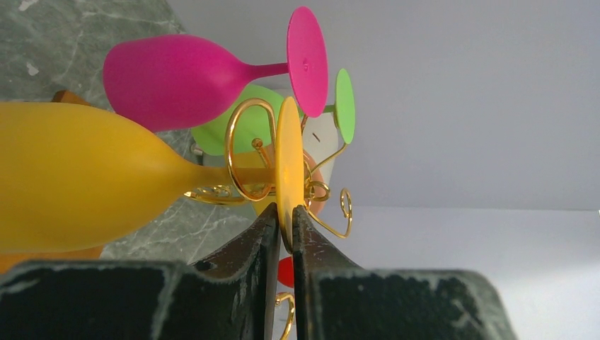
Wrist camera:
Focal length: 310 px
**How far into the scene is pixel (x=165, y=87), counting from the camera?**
I'd estimate 23.1 centimetres.

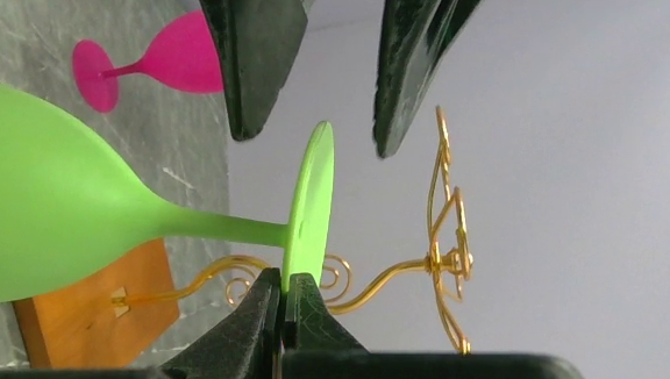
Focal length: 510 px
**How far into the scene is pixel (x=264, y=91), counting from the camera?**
I'd estimate 17.4 centimetres.

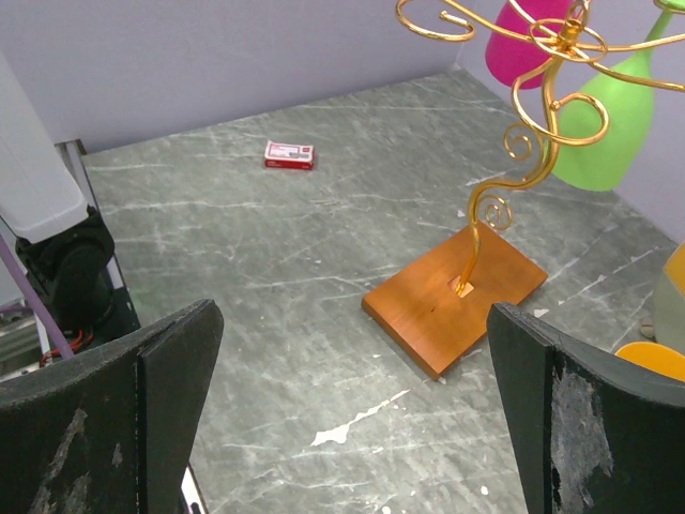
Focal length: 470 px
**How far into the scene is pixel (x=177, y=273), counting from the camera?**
I'd estimate 55.1 centimetres.

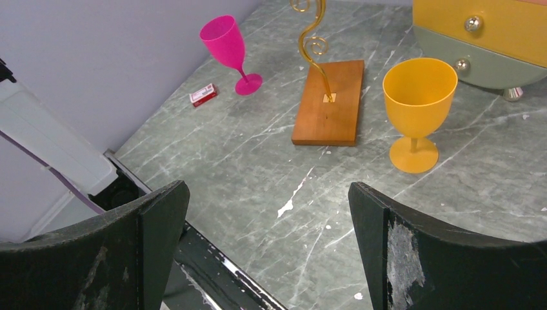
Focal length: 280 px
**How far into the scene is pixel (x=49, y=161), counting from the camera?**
I'd estimate 38.0 centimetres.

